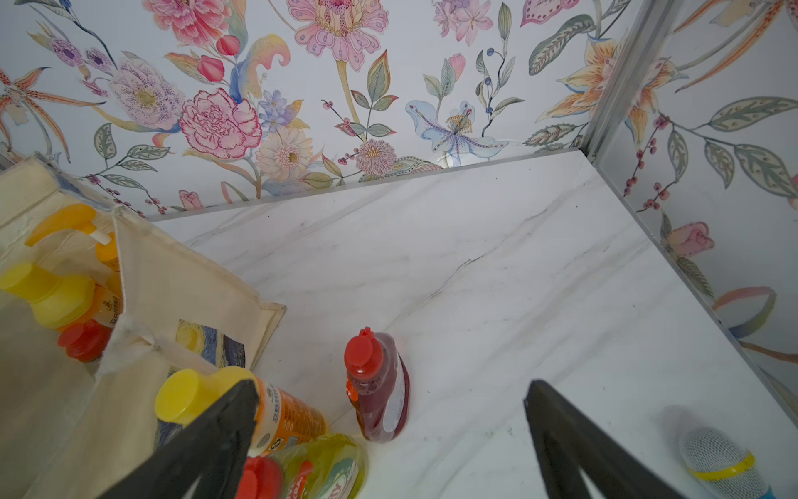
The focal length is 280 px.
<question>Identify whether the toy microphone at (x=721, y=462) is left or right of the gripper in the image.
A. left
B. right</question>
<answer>B</answer>
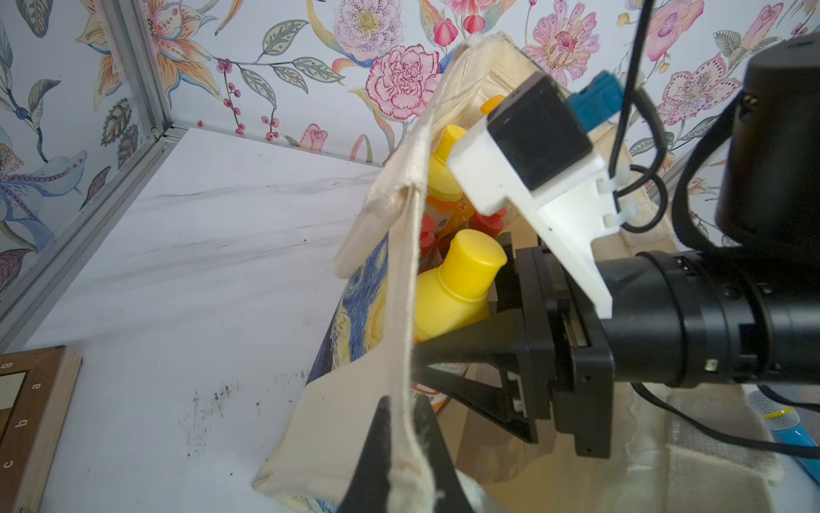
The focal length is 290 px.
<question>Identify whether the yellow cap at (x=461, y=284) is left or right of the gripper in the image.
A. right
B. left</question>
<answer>A</answer>
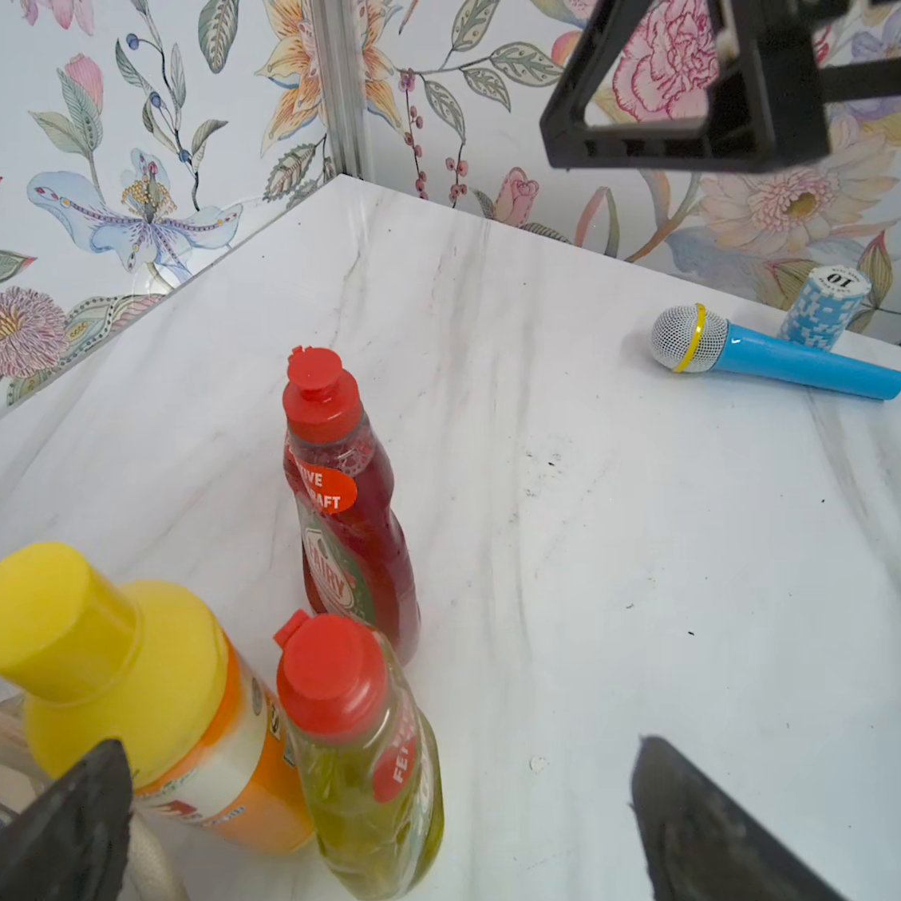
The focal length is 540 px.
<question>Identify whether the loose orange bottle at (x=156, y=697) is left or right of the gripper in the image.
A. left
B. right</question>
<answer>A</answer>
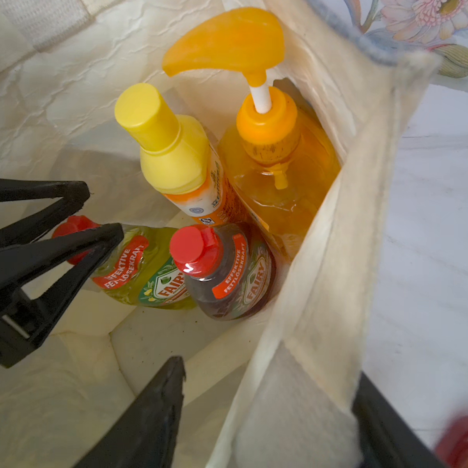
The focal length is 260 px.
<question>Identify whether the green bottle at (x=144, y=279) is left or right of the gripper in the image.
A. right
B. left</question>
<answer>B</answer>
